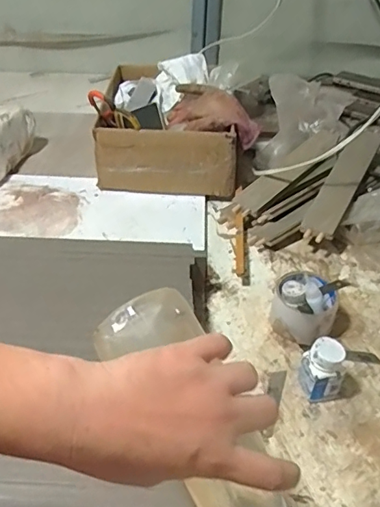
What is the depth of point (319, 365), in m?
0.549
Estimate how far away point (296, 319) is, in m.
0.621
